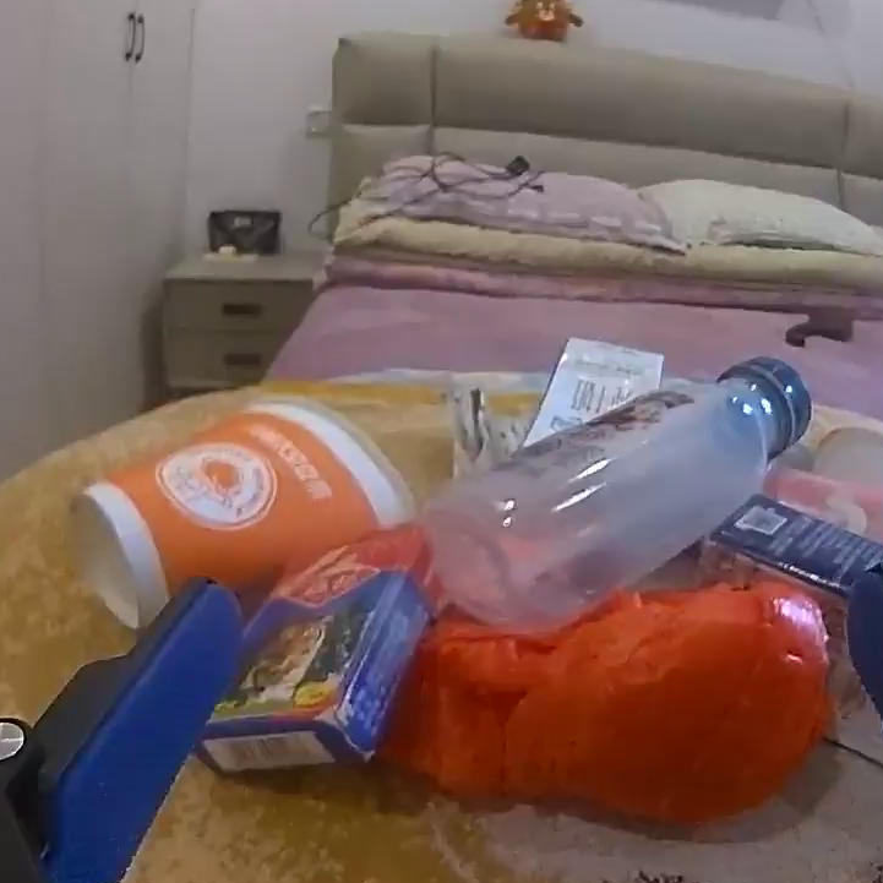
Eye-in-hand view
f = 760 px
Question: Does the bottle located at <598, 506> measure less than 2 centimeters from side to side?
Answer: no

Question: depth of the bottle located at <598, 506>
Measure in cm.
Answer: 21.8 centimeters

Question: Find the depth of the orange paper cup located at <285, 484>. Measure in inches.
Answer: 10.4 inches

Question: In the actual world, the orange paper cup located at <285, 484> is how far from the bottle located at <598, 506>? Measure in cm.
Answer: 12.0 centimeters

